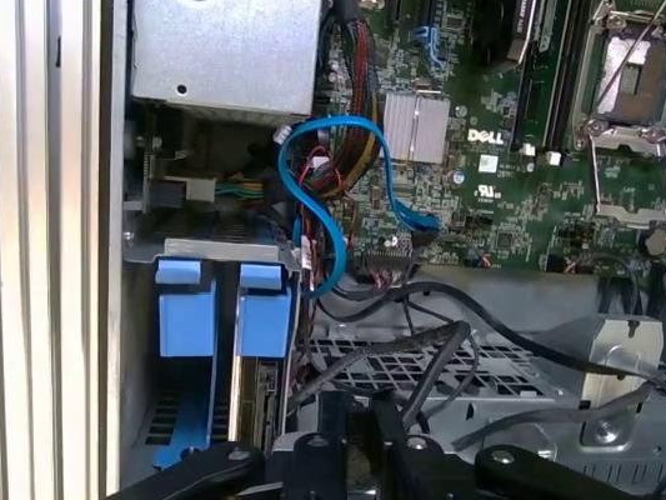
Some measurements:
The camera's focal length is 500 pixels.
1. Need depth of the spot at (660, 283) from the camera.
Roughly 15.7 inches from the viewpoint.
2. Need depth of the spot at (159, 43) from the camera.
Roughly 6.4 inches from the viewpoint.
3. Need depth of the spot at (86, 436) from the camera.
Roughly 13.7 inches from the viewpoint.
